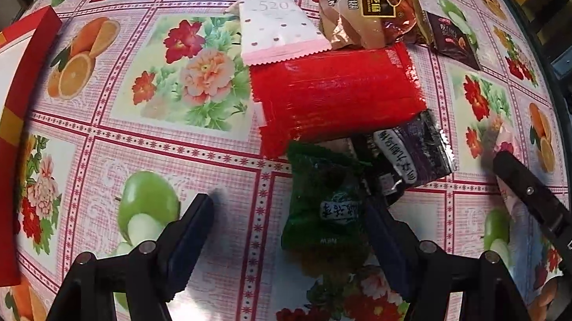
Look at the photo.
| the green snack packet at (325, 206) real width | 34 mm |
